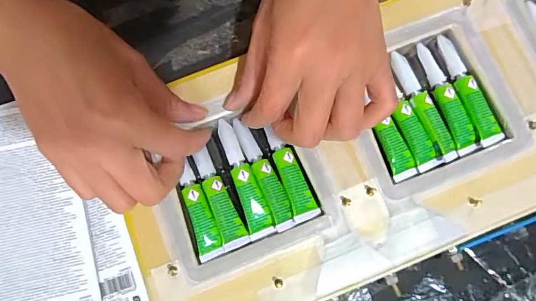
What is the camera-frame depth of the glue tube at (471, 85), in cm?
29.7
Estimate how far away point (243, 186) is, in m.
0.281
